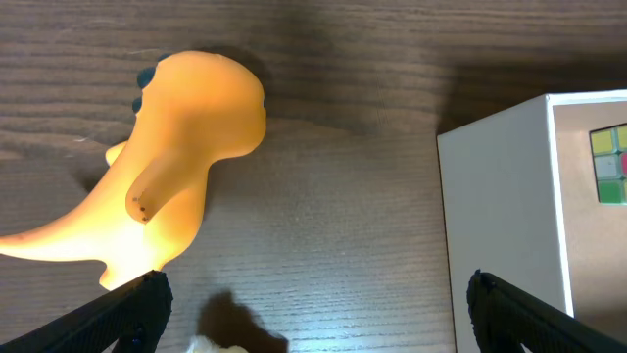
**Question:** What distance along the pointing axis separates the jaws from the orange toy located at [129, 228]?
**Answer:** Roughly 2 inches ahead of the tips.

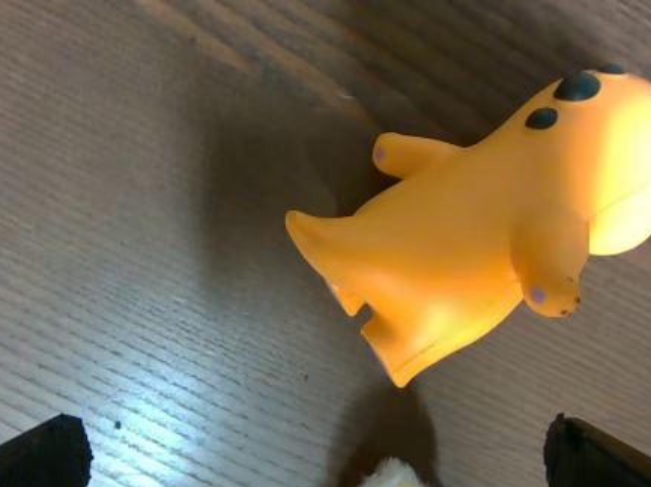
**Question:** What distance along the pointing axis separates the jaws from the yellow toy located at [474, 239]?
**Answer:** Roughly 3 inches ahead of the tips.

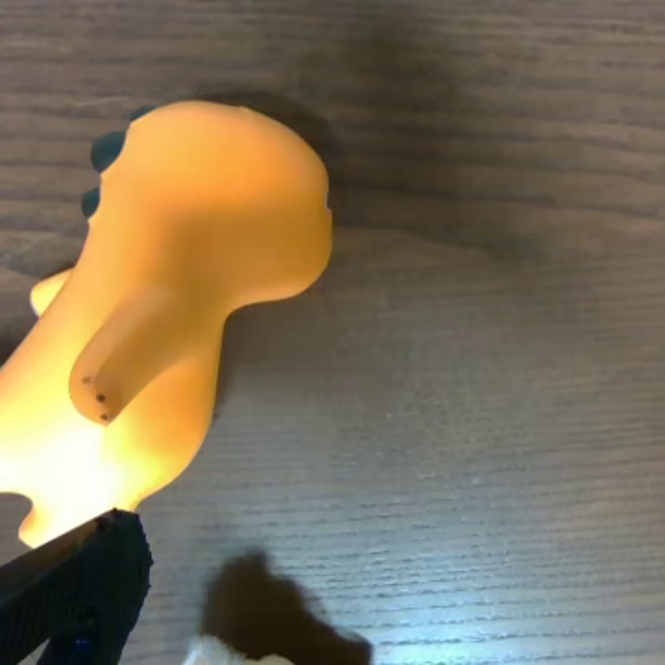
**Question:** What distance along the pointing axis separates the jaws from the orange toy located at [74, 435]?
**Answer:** Roughly 2 inches ahead of the tips.

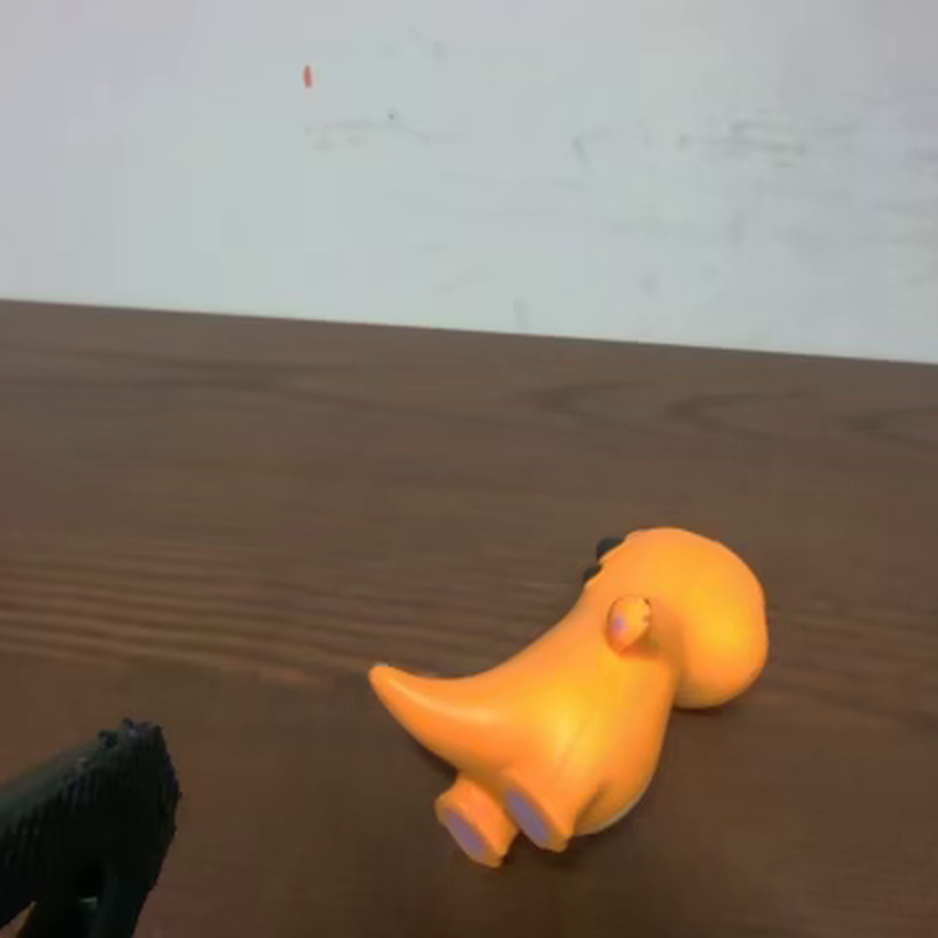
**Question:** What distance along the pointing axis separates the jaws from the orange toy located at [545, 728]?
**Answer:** Roughly 4 inches ahead of the tips.

